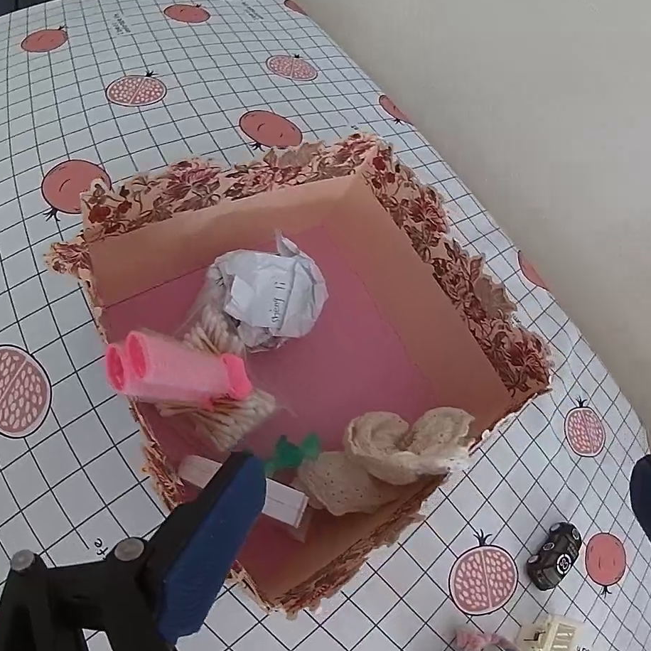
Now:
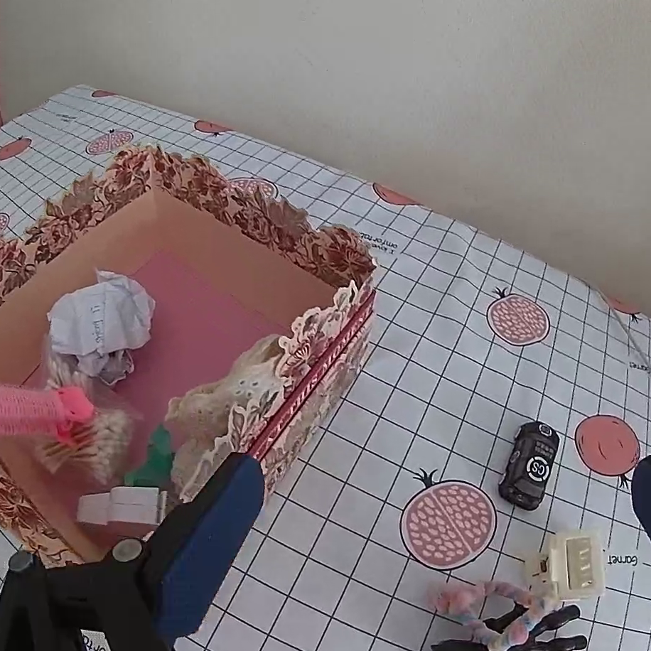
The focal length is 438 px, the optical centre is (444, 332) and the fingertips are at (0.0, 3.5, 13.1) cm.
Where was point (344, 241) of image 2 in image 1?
[533, 348]
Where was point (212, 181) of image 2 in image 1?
[432, 218]
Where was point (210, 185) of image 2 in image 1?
[427, 219]
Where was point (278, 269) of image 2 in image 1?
[449, 325]
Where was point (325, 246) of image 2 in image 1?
[512, 339]
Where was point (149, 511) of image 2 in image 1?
[293, 513]
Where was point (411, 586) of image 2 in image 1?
[441, 619]
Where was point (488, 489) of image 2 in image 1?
[519, 563]
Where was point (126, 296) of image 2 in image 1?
[311, 284]
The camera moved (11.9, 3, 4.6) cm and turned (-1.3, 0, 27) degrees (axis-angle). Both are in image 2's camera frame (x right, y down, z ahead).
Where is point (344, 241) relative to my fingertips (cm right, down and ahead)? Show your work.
In image 1: (533, 348)
Lens distortion: small
With the camera's turn undone = (533, 348) rotated by (1.3, 0, -27) degrees = (528, 296)
Disparity in x = 528 - 344 = 184 px
Pixels from centre = 528 - 444 = 84 px
Depth = (focal length · move right - pixels from centre · move ahead) / disparity = (438 · 11.9 - 84 · 4.6) / 184 = (5212.2 - 386.4) / 184 = 4825.8 / 184 = 26.2 cm
Right of the camera ≈ -6.2 cm
Down from the camera ≈ -5.6 cm
From the fingertips = (right, down, depth) - fingertips = (-6.2, -5.6, 26.2) - (0.0, 3.5, 13.1) = (-6.2, -9.1, 13.1) cm
Would the fingertips close on that exact spot? no
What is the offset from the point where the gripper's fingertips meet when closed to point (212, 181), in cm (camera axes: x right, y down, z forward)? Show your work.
In image 1: (432, 218)
Lens distortion: too large to triangulate
Depth ≈ 26.8 cm
Right of the camera ≈ -16.7 cm
Down from the camera ≈ -10.9 cm
From the fingertips = (right, down, depth) - fingertips = (-16.7, -10.9, 26.8) - (0.0, 3.5, 13.1) = (-16.7, -14.4, 13.7) cm
Would the fingertips close on that exact spot? no
